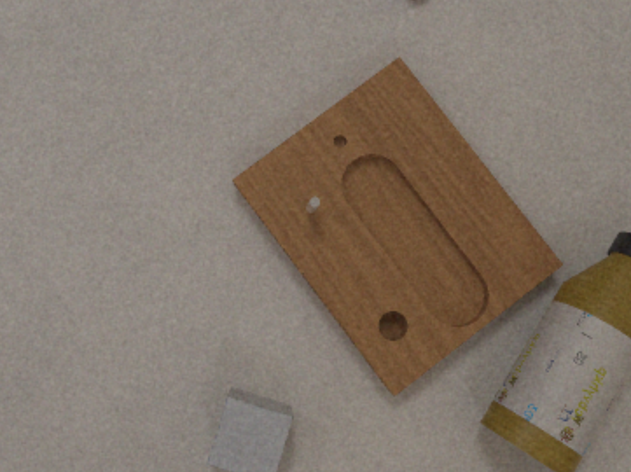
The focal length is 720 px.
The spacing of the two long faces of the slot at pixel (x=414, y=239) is 37 mm.
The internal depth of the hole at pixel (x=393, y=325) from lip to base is 16 mm.
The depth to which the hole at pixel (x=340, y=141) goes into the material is 6 mm.
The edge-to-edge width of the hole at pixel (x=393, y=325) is 17 mm.
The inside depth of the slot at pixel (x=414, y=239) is 10 mm.
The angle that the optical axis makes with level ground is 85°.
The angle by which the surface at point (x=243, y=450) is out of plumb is 90°.
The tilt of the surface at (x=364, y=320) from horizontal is 0°.
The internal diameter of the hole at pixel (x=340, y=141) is 8 mm.
